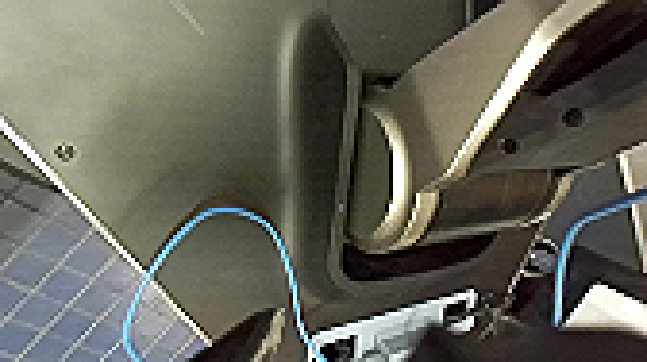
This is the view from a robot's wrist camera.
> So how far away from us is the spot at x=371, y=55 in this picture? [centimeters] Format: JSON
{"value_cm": 31.5}
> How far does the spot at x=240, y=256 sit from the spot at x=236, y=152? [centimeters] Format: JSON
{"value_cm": 8.0}
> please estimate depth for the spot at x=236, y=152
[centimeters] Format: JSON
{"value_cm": 24.9}
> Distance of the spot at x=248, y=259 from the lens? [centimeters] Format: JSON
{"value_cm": 26.9}
